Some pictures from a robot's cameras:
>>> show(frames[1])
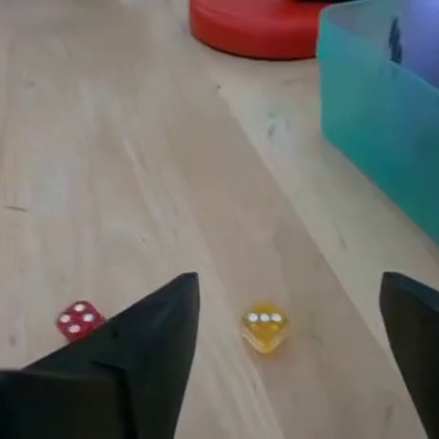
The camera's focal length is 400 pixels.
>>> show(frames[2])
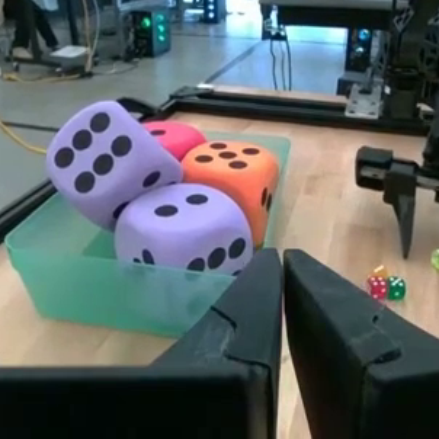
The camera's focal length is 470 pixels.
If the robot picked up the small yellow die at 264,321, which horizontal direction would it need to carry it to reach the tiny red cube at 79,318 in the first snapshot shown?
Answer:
left
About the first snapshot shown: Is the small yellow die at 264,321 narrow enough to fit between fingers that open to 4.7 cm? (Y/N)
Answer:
Y
